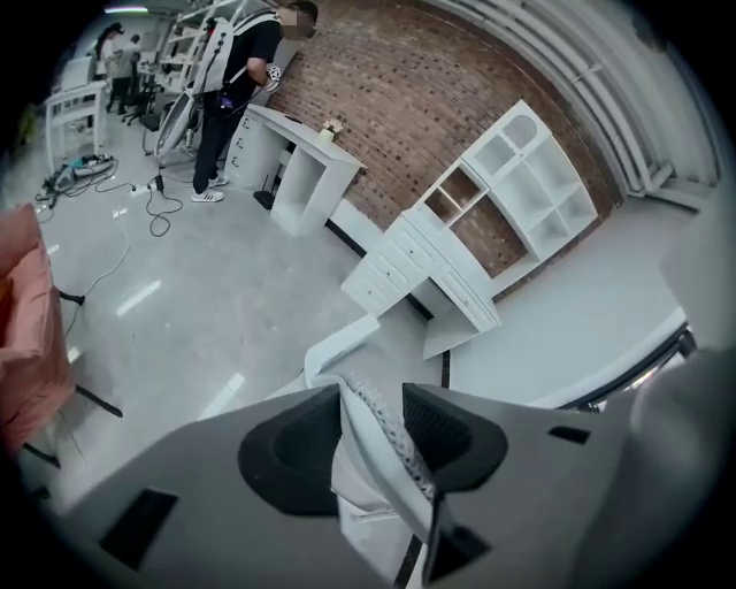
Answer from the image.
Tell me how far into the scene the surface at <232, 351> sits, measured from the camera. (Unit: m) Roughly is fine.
0.69 m or so.
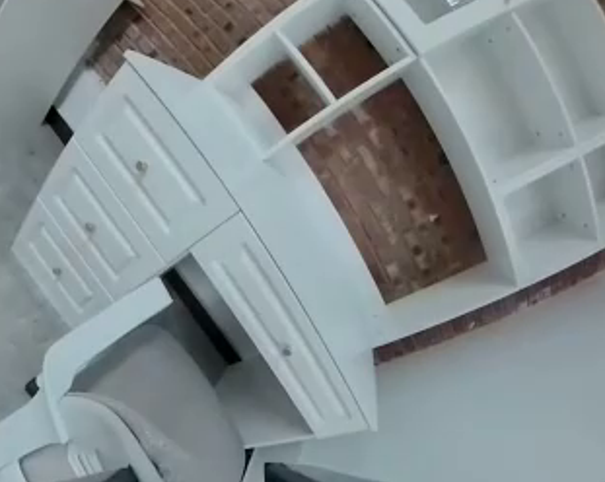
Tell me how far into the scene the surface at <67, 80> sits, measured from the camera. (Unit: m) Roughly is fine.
1.06 m or so.
